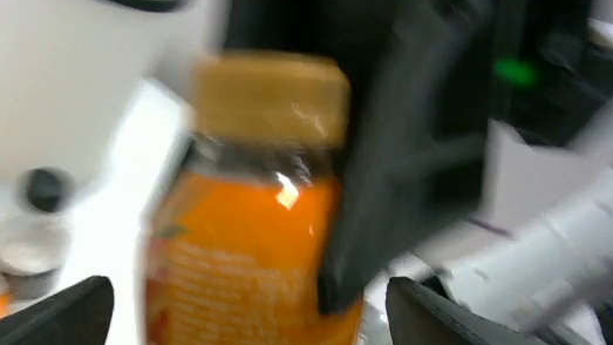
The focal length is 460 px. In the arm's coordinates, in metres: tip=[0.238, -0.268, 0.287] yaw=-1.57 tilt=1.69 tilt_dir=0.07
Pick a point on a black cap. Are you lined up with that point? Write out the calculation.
Black cap: at (45, 190)
Where the gripper would land if lowered vertically: (247, 286)
Offset right in the picture ≈ -0.091 m
Offset up in the picture ≈ 0.155 m
Picture right, in the arm's axes = (cos(yaw), sin(yaw)) = (cos(-1.57), sin(-1.57)) = (0.001, -1.000)
Picture up, in the arm's axes = (-sin(yaw), cos(yaw)) = (1.000, 0.001)
Move = offset right × picture right + offset up × picture up = -0.091 × (0.001, -1.000) + 0.155 × (1.000, 0.001) = (0.155, 0.091) m
Target = tip + move = (0.238, -0.268) + (0.155, 0.091) = (0.393, -0.177) m
Distance to move = √(0.155² + 0.091²) = 0.180 m
Lined up (within 0.02 m)? 0.180 ≥ 0.02, so no
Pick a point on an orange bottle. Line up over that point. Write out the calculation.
Orange bottle: at (251, 300)
Where the gripper would land if lowered vertically: (247, 286)
Offset right in the picture ≈ -0.011 m
Offset up in the picture ≈ -0.028 m
Picture right, in the arm's axes = (cos(yaw), sin(yaw)) = (cos(-1.57), sin(-1.57)) = (0.001, -1.000)
Picture up, in the arm's axes = (-sin(yaw), cos(yaw)) = (1.000, 0.001)
Move = offset right × picture right + offset up × picture up = -0.011 × (0.001, -1.000) + (-0.028) × (1.000, 0.001) = (-0.028, 0.011) m
Target = tip + move = (0.238, -0.268) + (-0.028, 0.011) = (0.210, -0.257) m
Distance to move = √((-0.028)² + 0.011²) = 0.030 m
Lined up already (within 0.02 m)? 0.030 ≥ 0.02, so no
